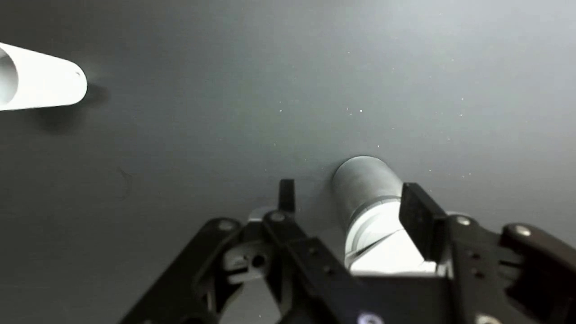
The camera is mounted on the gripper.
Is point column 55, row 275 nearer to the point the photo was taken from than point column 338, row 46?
no

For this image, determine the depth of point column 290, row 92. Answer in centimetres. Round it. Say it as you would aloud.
fifty centimetres

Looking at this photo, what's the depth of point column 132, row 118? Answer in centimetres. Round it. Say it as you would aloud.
fifty-three centimetres

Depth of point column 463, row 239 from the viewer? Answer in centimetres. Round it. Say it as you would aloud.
eleven centimetres

